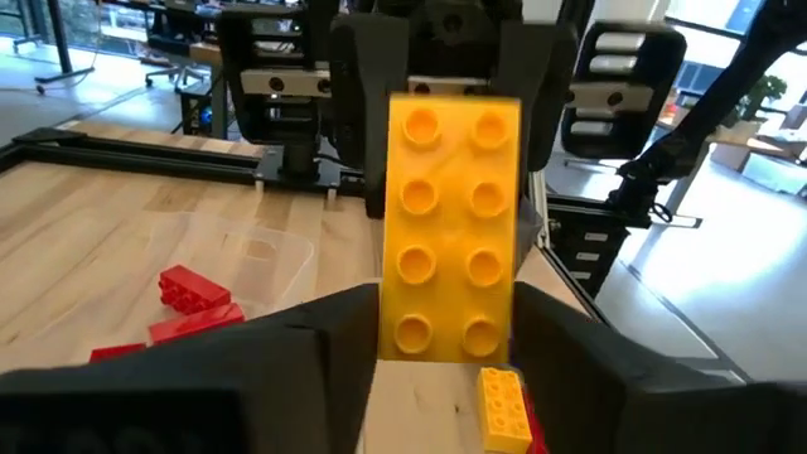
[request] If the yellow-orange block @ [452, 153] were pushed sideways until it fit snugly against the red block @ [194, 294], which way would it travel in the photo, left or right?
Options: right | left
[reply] left
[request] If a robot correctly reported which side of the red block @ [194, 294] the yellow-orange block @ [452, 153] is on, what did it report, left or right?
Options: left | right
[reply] right
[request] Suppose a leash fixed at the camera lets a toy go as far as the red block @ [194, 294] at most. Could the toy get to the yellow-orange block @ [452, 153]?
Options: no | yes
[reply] yes
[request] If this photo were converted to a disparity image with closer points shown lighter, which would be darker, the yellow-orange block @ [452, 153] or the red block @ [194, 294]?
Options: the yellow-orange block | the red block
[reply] the red block
